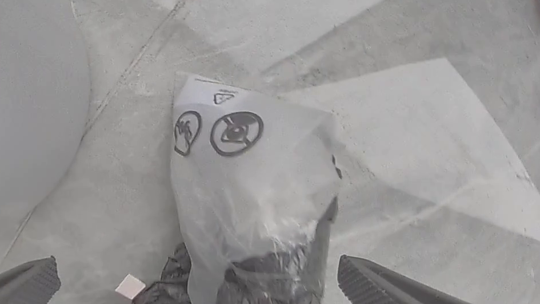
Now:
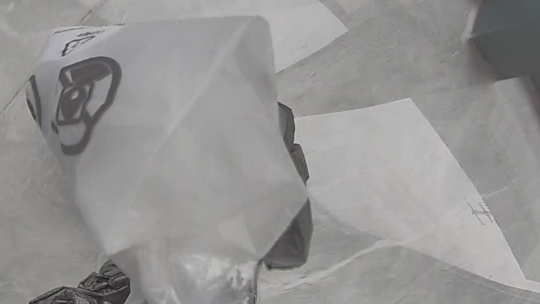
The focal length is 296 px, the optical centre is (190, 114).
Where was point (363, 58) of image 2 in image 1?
[451, 6]
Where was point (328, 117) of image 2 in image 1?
[429, 62]
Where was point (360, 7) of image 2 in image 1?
out of view
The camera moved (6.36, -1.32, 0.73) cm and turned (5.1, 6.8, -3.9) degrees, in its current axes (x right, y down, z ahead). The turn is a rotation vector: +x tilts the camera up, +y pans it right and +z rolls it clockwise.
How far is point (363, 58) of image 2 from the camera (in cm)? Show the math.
Same point in image 1: (451, 6)
Lens distortion: too large to triangulate
Depth by eye ≈ 21.6 cm
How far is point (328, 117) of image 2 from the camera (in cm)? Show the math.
Same point in image 1: (429, 62)
Lens distortion: too large to triangulate
Depth by eye ≈ 21.0 cm
